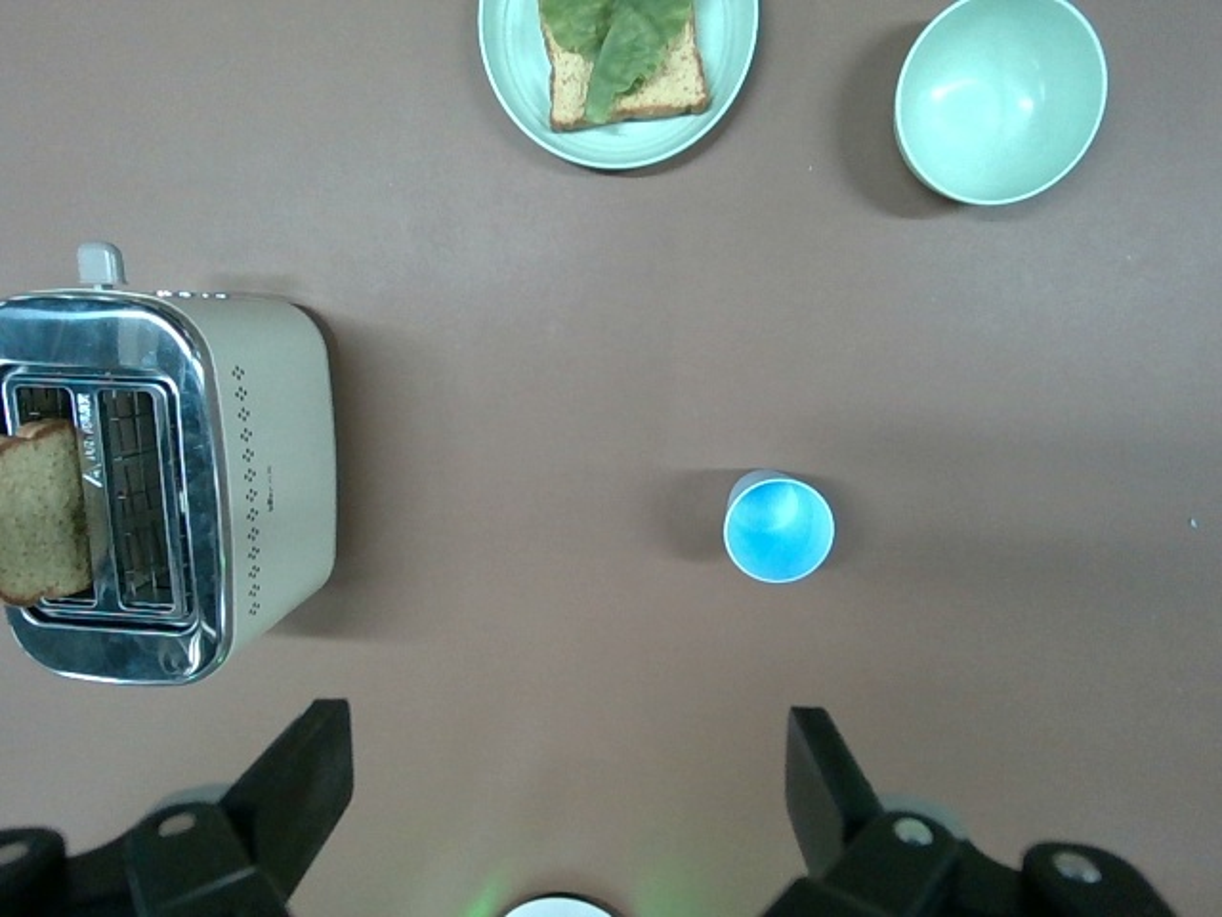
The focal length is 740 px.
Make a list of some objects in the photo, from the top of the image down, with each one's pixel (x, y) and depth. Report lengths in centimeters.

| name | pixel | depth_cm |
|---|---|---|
| green lettuce leaf | [638, 39] | 50.9 |
| mint green plate | [516, 63] | 54.4 |
| bread slice | [680, 86] | 52.9 |
| mint green bowl | [997, 102] | 52.8 |
| silver toaster | [203, 421] | 44.4 |
| blue cup | [778, 528] | 58.6 |
| bread slice | [44, 549] | 44.8 |

